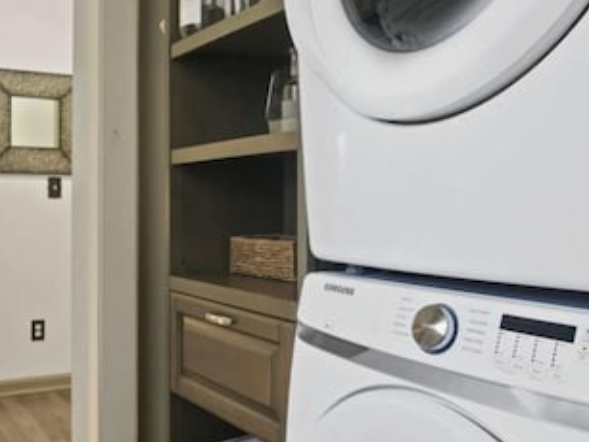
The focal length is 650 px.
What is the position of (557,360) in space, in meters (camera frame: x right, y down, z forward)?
(0.24, 0.13, 0.66)

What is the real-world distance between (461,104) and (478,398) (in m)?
0.32

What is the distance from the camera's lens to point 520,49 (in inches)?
27.3

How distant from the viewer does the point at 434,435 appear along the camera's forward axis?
2.41 feet

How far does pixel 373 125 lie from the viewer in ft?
2.90

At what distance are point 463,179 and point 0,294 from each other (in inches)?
129

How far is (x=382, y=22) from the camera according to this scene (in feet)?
3.02

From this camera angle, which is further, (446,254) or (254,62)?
(254,62)

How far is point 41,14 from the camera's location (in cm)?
354

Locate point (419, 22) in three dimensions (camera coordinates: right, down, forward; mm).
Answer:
(153, -252, 860)

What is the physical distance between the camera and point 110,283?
6.10ft

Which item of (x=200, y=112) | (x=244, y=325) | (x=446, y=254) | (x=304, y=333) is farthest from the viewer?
(x=200, y=112)

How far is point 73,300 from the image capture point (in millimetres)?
2056

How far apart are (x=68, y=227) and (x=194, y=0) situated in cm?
239

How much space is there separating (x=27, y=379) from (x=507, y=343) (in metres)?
3.39

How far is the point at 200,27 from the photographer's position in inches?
63.5

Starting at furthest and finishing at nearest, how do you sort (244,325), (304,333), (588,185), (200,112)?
(200,112), (244,325), (304,333), (588,185)

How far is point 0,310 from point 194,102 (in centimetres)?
235

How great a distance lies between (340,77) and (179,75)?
88 cm

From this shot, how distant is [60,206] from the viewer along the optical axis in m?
3.63

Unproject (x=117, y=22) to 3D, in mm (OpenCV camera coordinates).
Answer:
(-523, -588, 1862)

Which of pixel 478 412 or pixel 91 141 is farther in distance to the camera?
pixel 91 141
